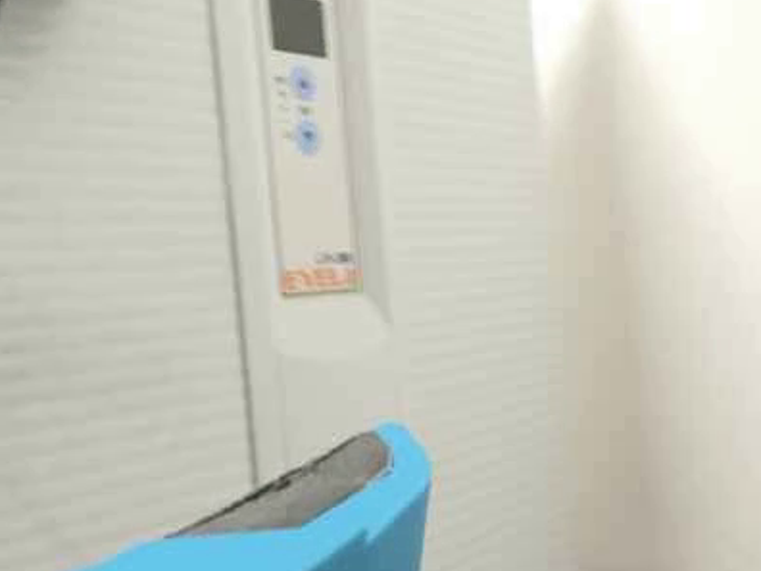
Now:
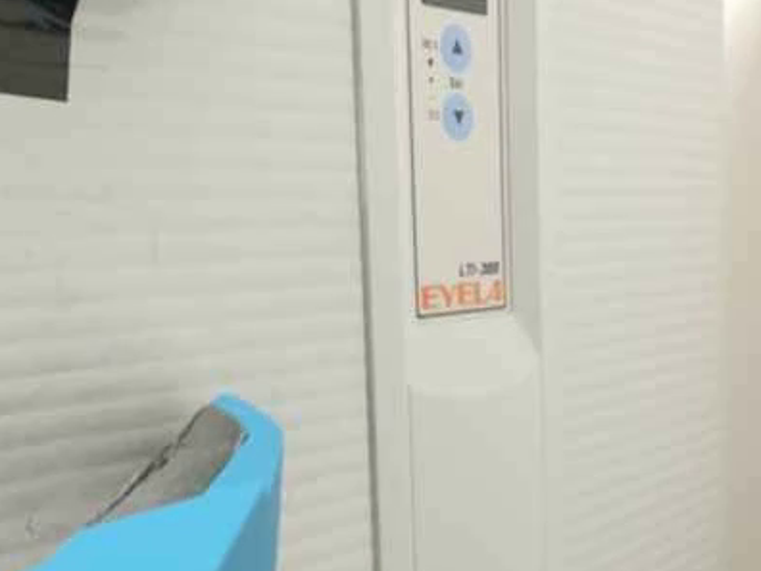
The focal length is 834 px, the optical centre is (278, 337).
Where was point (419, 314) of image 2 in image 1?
[284, 293]
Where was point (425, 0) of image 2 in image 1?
[275, 46]
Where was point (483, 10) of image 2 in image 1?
[324, 54]
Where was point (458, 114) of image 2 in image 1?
[308, 135]
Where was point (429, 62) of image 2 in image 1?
[281, 94]
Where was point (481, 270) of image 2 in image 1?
[335, 259]
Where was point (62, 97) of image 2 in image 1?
out of view
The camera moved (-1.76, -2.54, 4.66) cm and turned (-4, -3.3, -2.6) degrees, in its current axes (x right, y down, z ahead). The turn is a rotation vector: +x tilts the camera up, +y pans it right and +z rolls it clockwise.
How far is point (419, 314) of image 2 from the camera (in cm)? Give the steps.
Match in image 1: (284, 293)
Lens distortion: small
Corrected for the turn = (284, 293) rotated by (4, 3.3, 2.6) degrees = (336, 236)
Shift in x = 336 - 419 = -83 px
Pixels from centre = 336 - 278 = 58 px
Depth = (focal length · move right - pixels from centre · move ahead) / shift = (834 · (-1.76) - 58 · 4.66) / (-83) = (-1467.84 - 270.28) / (-83) = -1738.12 / (-83) = 20.9 cm
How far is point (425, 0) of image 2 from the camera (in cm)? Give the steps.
Match in image 1: (275, 46)
Lens distortion: small
Corrected for the turn = (275, 46) rotated by (4, 3.3, 2.6) degrees = (339, -20)
Shift in x = 339 - 425 = -86 px
Pixels from centre = 339 - 278 = 61 px
Depth = (focal length · move right - pixels from centre · move ahead) / shift = (834 · (-1.76) - 61 · 4.66) / (-86) = (-1467.84 - 284.26) / (-86) = -1752.1 / (-86) = 20.4 cm
